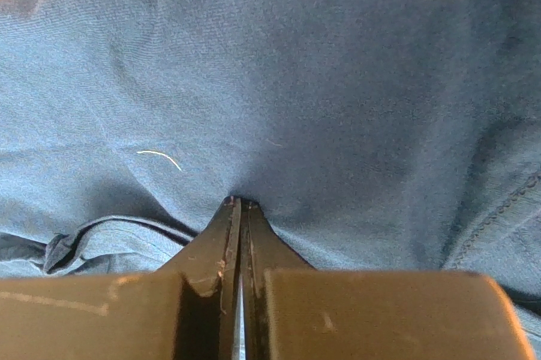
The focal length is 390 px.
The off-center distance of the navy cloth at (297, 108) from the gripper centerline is 1.6 centimeters right.
